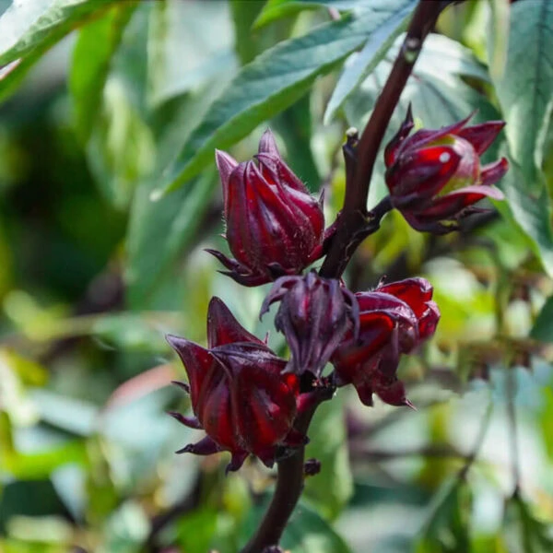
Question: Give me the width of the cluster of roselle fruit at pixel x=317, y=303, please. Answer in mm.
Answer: 86 mm.

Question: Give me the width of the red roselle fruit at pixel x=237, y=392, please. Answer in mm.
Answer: 36 mm.

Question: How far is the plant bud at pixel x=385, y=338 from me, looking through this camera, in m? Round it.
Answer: 0.44 m.

